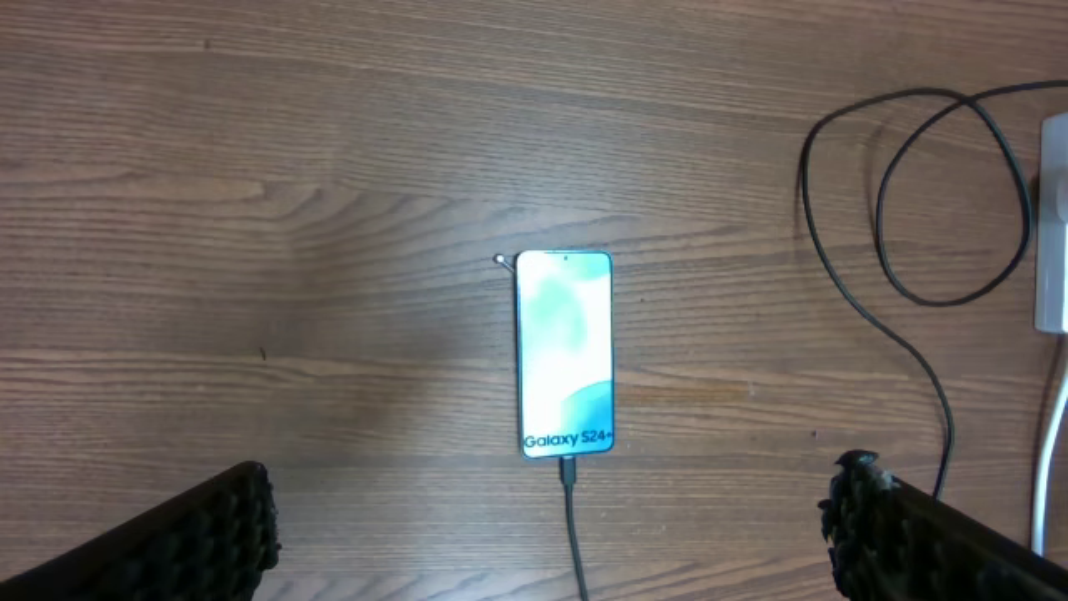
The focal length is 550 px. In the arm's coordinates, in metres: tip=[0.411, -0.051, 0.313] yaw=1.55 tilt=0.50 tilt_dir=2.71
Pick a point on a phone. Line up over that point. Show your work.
Phone: at (564, 353)
Going straight down, the gripper lands at: (440, 345)
Gap right in the picture: about 0.093 m
Gap up in the picture: about -0.005 m
Picture right, in the arm's axes = (cos(yaw), sin(yaw)) = (cos(1.55), sin(1.55)) = (0.021, 1.000)
Picture up, in the arm's axes = (-sin(yaw), cos(yaw)) = (-1.000, 0.021)
Move = gap right * picture right + gap up * picture up = 0.093 * (0.021, 1.000) + (-0.005) * (-1.000, 0.021) = (0.007, 0.093) m
Target = tip + move = (0.411, -0.051) + (0.007, 0.093) = (0.418, 0.042) m
Distance to move = sqrt(0.007^2 + 0.093^2) = 0.093 m
Lined up already (within 0.02 m)? 0.093 >= 0.02, so no
